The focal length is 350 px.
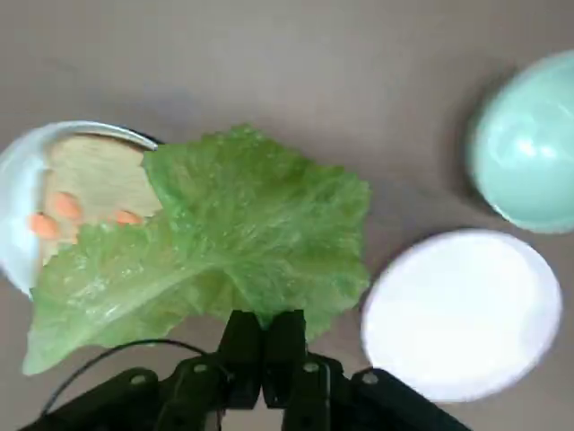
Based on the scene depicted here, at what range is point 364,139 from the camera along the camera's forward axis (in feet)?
0.947

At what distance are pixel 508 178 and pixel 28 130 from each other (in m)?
0.400

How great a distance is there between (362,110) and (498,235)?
0.161m

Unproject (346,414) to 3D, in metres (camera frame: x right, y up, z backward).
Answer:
(0.016, -0.054, -0.096)

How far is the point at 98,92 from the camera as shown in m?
0.273

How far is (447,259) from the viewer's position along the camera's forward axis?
1.039 ft

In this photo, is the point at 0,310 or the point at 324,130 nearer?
the point at 324,130

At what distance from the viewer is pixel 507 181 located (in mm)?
290

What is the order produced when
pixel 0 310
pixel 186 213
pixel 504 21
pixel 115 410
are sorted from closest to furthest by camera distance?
pixel 115 410, pixel 186 213, pixel 504 21, pixel 0 310

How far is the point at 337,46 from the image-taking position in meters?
0.266

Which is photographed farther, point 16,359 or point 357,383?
point 16,359

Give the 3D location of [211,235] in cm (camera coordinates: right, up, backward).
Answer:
(-3.3, -0.7, -14.6)

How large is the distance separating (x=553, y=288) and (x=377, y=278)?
0.520 feet

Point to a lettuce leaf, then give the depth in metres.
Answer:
(223, 251), 0.145 metres

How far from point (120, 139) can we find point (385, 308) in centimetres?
27.2

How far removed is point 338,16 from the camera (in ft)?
0.852

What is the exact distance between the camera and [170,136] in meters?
0.285

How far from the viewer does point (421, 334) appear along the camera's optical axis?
34.2 centimetres
